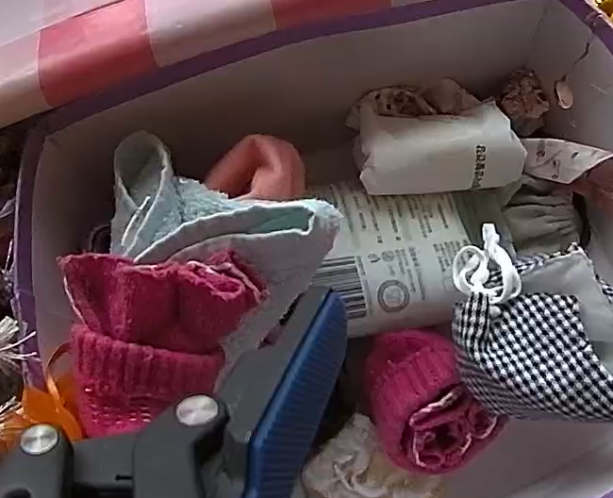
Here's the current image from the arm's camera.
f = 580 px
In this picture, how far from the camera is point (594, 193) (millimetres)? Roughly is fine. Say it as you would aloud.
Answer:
three hundred eight millimetres
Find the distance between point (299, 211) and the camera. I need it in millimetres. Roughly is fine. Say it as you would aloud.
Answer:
two hundred twenty-eight millimetres
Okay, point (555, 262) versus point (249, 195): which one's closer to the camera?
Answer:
point (555, 262)
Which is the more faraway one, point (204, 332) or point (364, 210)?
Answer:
point (364, 210)
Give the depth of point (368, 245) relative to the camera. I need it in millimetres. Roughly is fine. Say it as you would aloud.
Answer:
two hundred eighty-five millimetres
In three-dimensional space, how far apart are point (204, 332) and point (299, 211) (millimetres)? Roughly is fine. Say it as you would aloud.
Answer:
sixty-two millimetres
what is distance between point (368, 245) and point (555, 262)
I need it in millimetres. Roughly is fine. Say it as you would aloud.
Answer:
ninety-seven millimetres
